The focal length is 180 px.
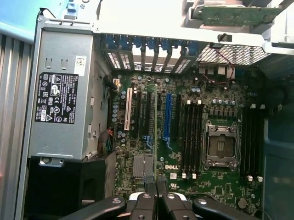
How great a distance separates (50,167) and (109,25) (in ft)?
0.641

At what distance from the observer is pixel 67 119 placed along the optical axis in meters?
0.227

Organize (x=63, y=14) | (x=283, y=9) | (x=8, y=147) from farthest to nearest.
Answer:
(x=8, y=147) > (x=283, y=9) > (x=63, y=14)

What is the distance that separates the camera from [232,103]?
1.235 ft

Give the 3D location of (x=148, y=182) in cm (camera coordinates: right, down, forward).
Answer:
(0.1, 4.8, 12.4)

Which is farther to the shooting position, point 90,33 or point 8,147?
point 8,147

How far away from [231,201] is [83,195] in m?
0.304

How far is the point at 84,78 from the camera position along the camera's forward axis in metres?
0.232

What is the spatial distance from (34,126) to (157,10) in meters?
0.353

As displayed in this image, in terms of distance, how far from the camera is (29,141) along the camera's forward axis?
0.734 feet

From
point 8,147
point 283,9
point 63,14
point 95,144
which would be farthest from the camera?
point 8,147

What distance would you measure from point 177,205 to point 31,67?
23.5 centimetres

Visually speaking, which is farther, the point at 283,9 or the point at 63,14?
the point at 283,9

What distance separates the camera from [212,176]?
37.3 cm

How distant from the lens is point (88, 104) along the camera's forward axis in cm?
23.7

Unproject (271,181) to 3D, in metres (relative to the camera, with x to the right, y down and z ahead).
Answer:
(0.245, 0.137, 0.350)

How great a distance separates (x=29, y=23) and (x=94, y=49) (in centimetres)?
23.8

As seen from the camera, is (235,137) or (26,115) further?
(235,137)

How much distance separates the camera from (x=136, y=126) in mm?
367

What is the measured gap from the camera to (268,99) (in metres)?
0.372

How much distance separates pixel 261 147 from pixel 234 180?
3.53 inches

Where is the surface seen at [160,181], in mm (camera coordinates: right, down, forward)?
(10, 48, 124)

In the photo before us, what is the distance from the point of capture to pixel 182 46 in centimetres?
27.5
